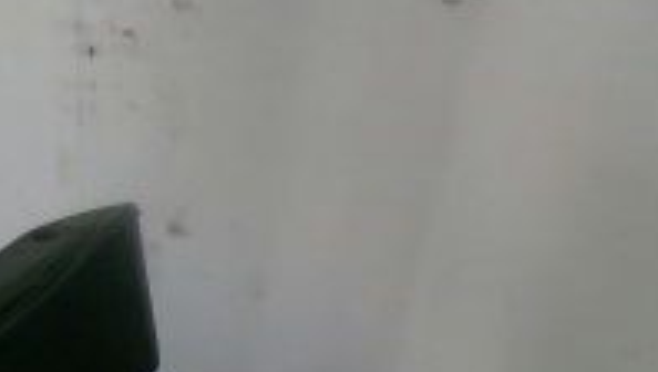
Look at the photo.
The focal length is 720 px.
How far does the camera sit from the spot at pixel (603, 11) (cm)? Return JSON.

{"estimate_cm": 25.0}

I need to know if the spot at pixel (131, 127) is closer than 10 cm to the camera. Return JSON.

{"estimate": false}

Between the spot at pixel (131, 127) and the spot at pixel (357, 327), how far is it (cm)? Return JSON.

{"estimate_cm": 12.2}

